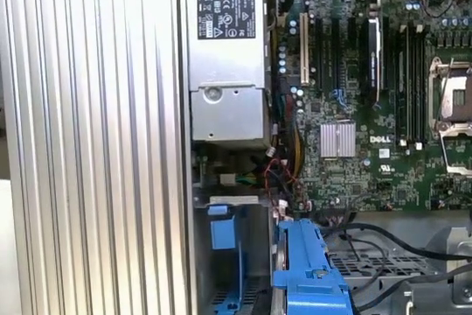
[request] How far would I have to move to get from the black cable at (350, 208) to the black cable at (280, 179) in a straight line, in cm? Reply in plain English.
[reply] The estimated distance from the black cable at (280, 179) to the black cable at (350, 208) is 12.3 cm.
